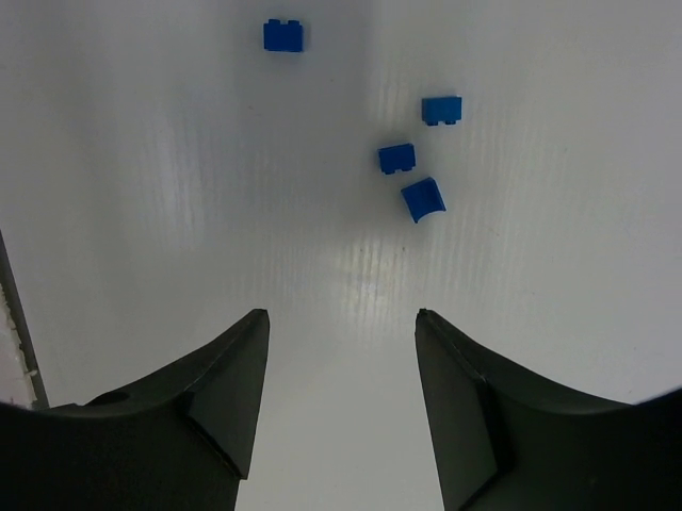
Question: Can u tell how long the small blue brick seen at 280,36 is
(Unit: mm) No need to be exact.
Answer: 16 mm

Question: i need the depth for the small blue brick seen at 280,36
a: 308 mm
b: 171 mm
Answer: b

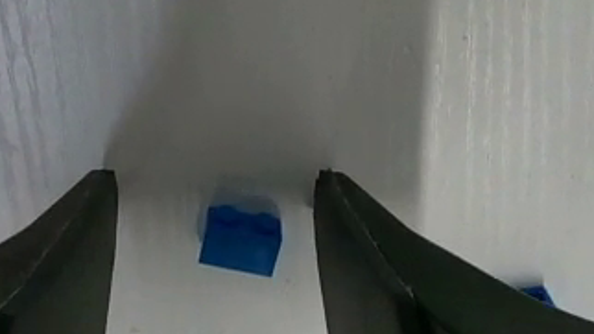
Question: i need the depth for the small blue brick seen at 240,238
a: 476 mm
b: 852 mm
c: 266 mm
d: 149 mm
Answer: d

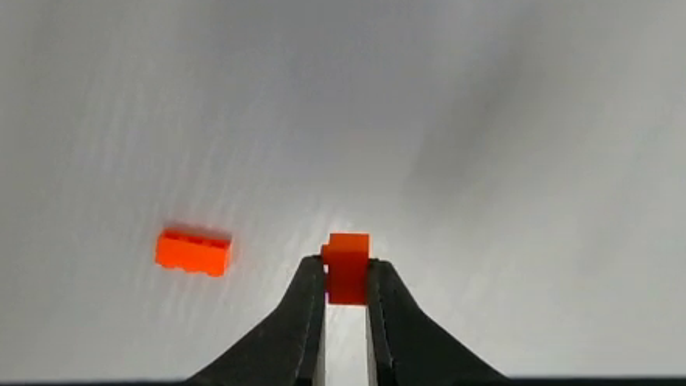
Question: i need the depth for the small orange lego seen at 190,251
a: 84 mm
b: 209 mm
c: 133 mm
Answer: b

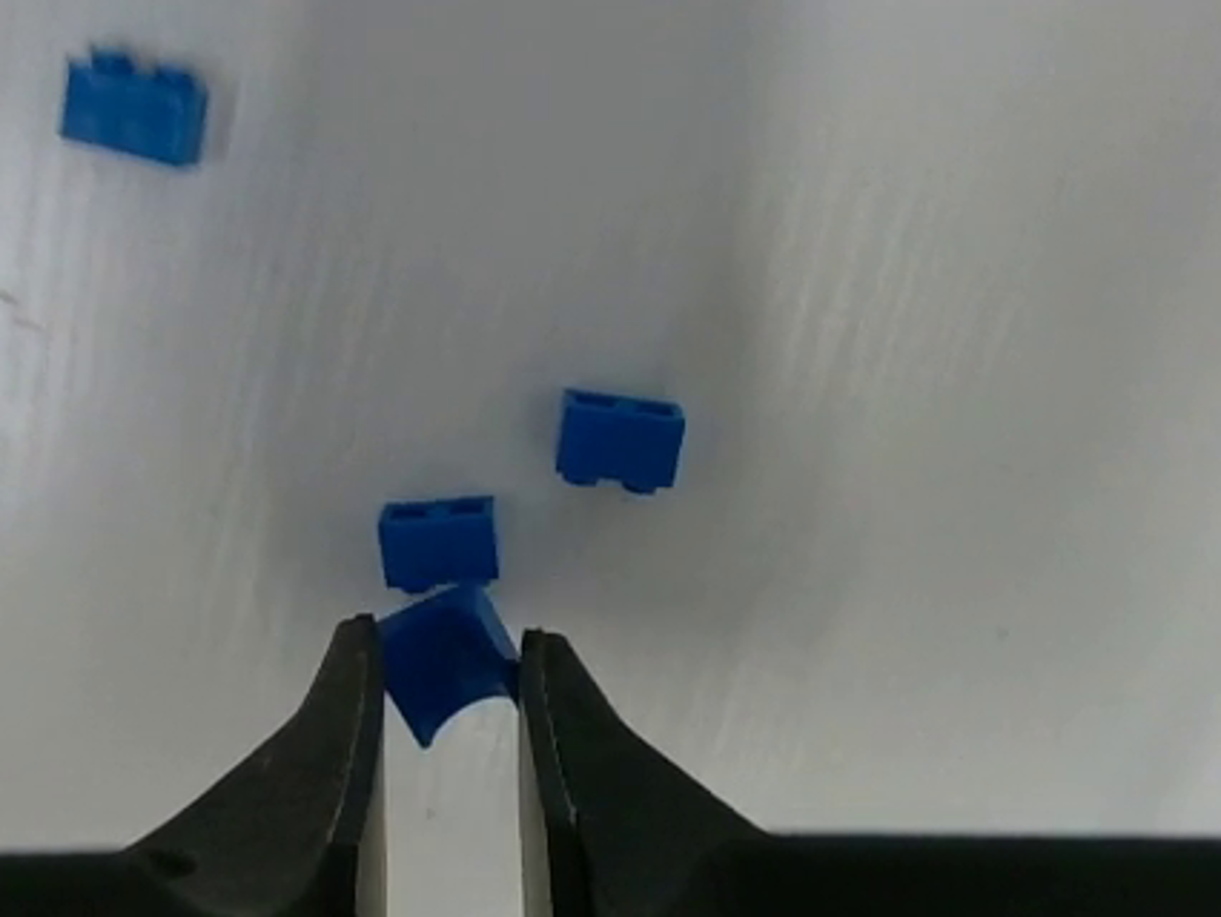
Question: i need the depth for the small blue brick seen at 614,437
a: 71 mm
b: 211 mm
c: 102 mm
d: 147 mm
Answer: d

